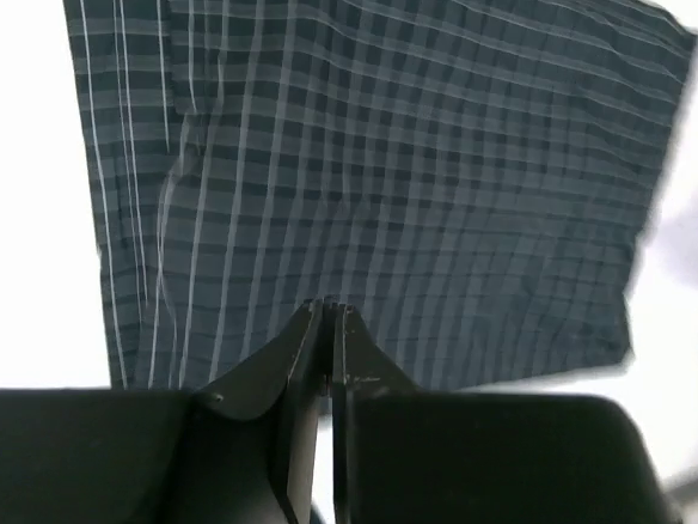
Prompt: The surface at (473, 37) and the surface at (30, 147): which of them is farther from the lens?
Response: surface at (473, 37)

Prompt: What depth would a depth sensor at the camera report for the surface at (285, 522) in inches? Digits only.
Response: 2.9

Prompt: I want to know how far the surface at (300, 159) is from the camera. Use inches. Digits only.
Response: 10.3

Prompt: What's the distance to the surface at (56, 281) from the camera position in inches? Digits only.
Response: 9.5

